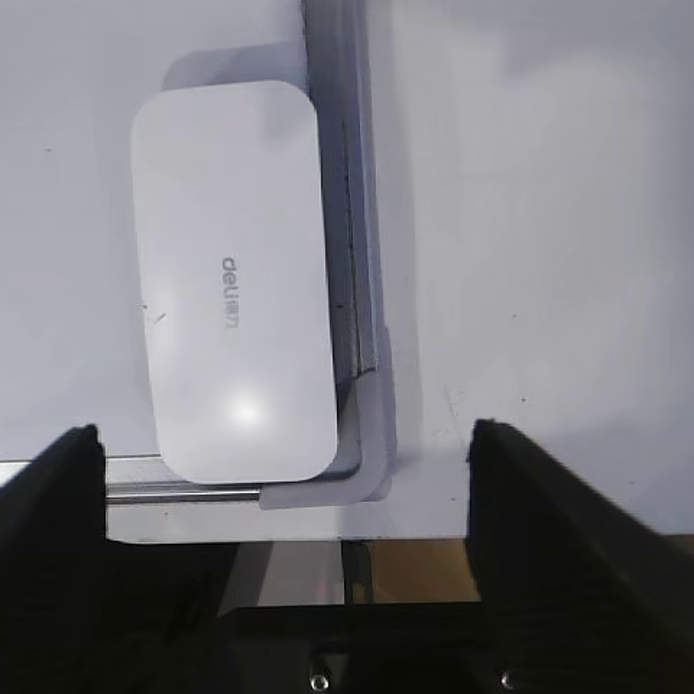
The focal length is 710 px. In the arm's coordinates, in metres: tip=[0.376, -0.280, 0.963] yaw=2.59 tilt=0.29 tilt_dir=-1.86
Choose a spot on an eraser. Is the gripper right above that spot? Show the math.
Eraser: at (232, 340)
Where the gripper would land: (301, 353)
Error right in the picture ≈ -0.022 m
Error up in the picture ≈ 0.004 m
Picture right, in the arm's axes = (cos(yaw), sin(yaw)) = (cos(2.59), sin(2.59)) = (-0.852, 0.524)
Picture up, in the arm's axes = (-sin(yaw), cos(yaw)) = (-0.524, -0.852)
Move = error right · picture right + error up · picture up = -0.022 · (-0.852, 0.524) + 0.004 · (-0.524, -0.852) = (0.017, -0.015) m
Target = tip + move = (0.376, -0.280) + (0.017, -0.015) = (0.393, -0.295) m
Length of the move = √(0.017² + (-0.015)²) = 0.023 m
Lined up (within 0.02 m)? 0.023 ≥ 0.02, so no
